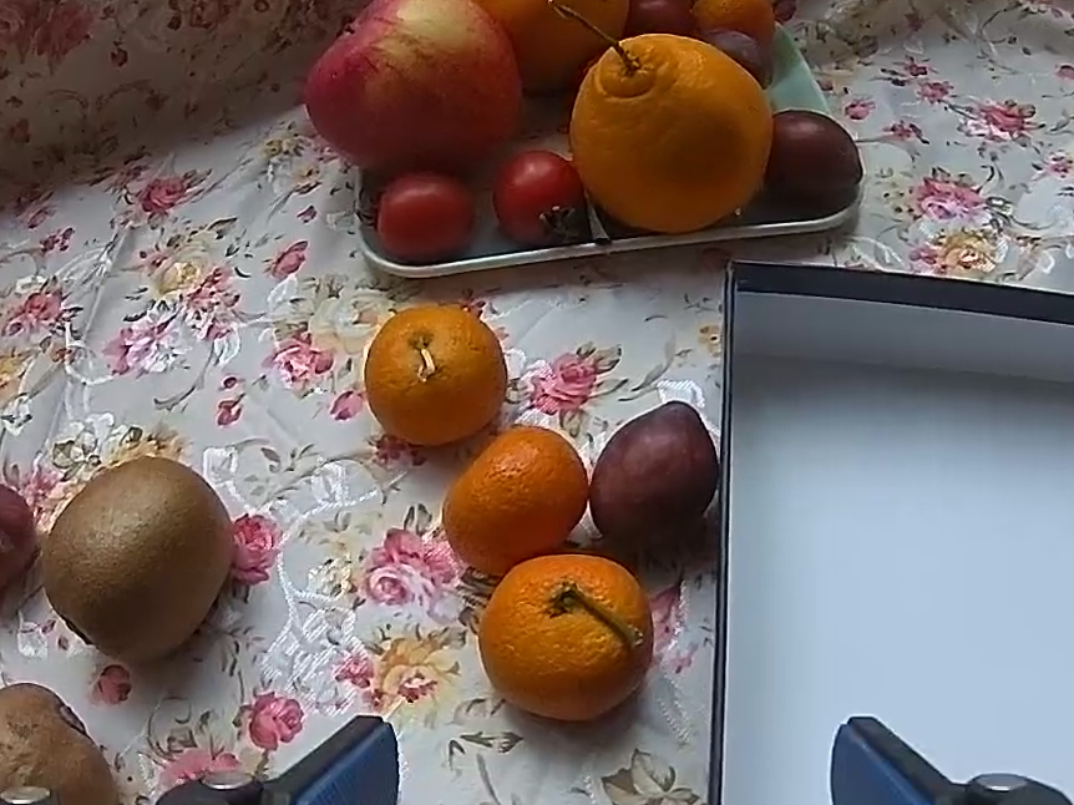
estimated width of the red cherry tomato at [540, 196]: 0.03 m.
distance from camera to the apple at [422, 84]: 0.28 m.
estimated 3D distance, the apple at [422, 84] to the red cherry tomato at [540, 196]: 0.06 m.
